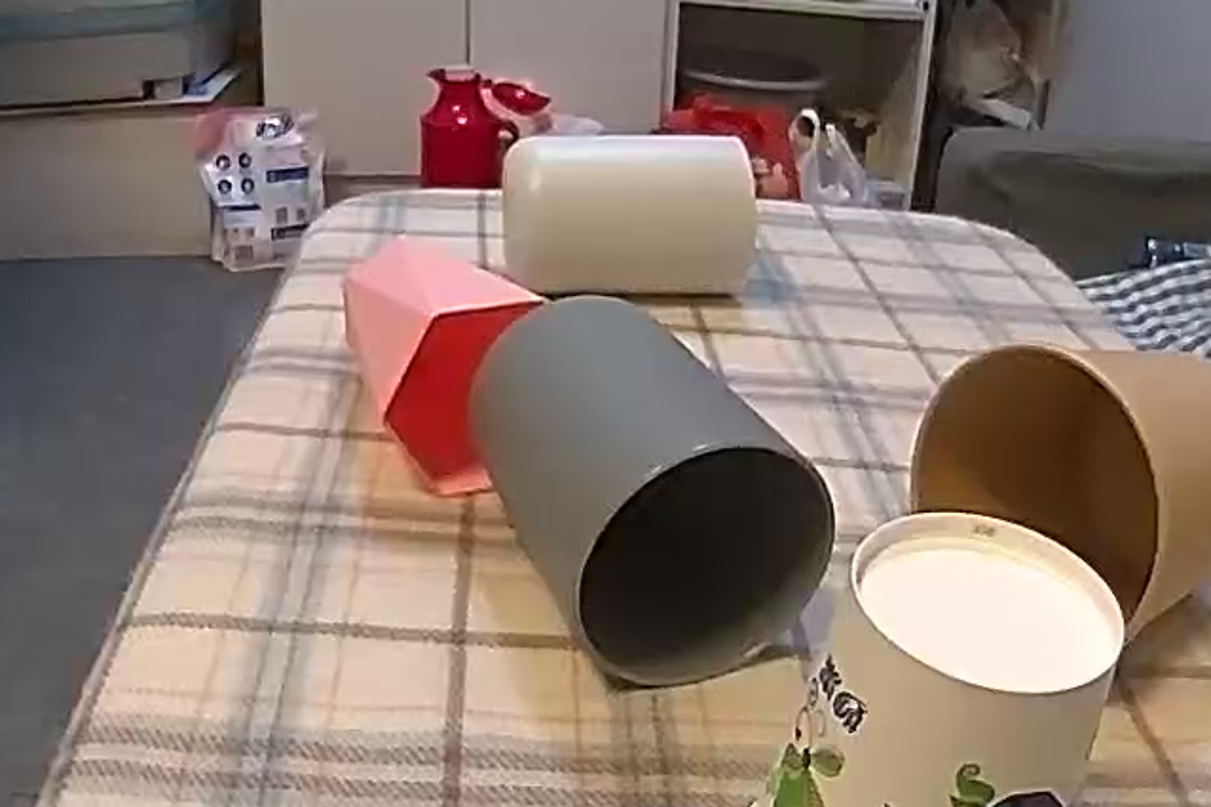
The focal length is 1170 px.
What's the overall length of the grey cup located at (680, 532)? About 11.2 cm.
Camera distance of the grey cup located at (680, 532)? About 32.9 cm.
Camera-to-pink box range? About 34.4 cm.
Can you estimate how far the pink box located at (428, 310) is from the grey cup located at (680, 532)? About 9.8 cm.
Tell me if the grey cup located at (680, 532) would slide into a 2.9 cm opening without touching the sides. No.
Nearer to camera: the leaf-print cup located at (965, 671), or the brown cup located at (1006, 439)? The leaf-print cup.
